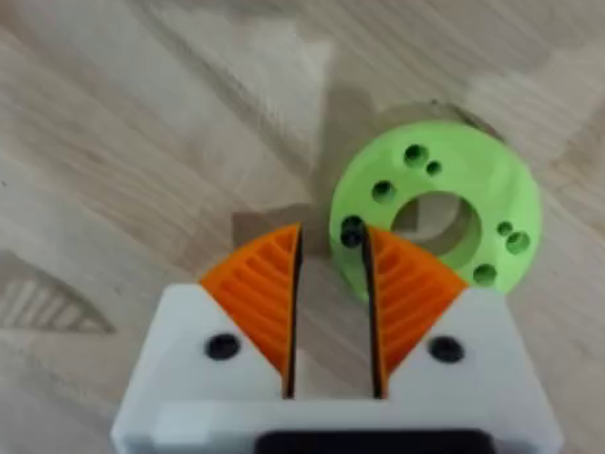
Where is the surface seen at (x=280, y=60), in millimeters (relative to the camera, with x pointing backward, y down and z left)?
(-195, -68, 9)

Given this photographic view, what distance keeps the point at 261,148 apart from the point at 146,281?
8.8 centimetres

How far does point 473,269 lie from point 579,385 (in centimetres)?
10.0

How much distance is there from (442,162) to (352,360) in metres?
0.116

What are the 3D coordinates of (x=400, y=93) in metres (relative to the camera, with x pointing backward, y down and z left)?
(-0.197, -0.056, -0.041)

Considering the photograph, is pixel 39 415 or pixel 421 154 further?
pixel 39 415

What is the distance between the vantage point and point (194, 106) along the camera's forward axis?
0.204 metres

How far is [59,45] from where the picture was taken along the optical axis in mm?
199

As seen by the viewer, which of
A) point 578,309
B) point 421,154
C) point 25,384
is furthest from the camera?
point 25,384

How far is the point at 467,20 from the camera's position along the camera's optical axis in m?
0.186

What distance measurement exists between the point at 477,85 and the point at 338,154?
0.065m

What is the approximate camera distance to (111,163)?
0.215 m

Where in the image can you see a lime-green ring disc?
(441, 206)

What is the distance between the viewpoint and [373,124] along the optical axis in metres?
0.202

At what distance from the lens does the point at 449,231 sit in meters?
0.213

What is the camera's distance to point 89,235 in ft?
0.750

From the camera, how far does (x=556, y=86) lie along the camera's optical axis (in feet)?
0.631

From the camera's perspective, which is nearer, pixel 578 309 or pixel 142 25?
pixel 142 25
